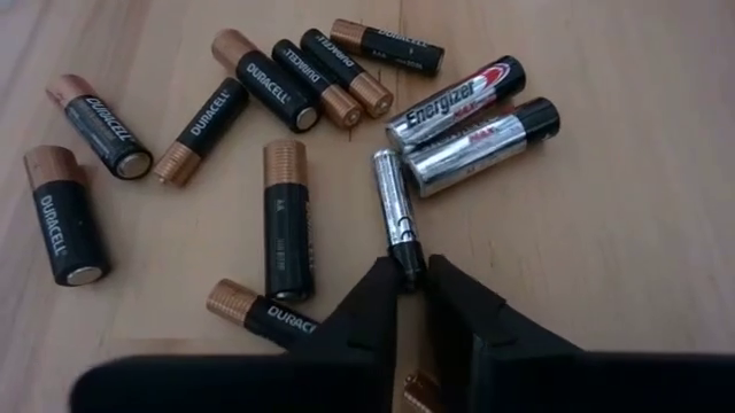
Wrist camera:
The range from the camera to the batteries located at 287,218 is 0.110 m.
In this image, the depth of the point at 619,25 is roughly 0.139 m.
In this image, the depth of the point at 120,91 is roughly 0.144 m.
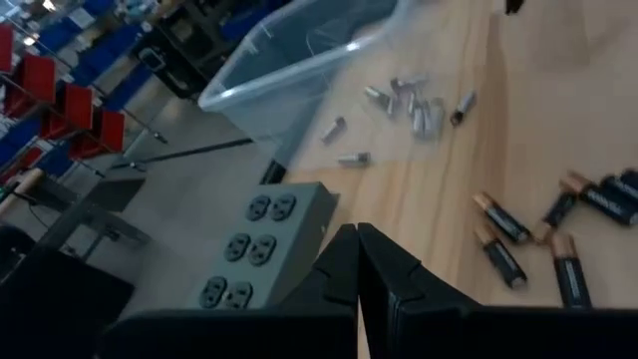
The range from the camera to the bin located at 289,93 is 0.308 m.
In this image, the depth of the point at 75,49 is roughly 3.460 m.
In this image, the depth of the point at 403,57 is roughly 0.279 m.
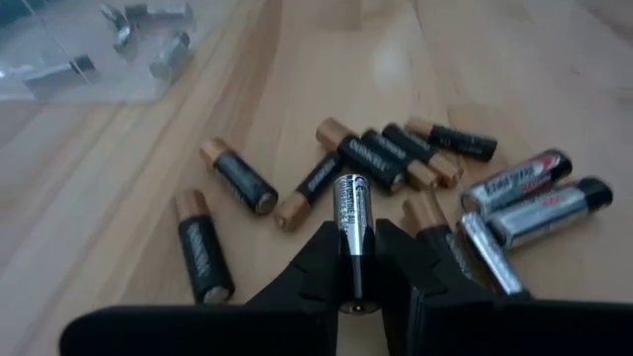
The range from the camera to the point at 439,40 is 0.239 m.
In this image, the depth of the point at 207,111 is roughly 0.193 m.
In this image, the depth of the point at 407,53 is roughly 0.226 m.
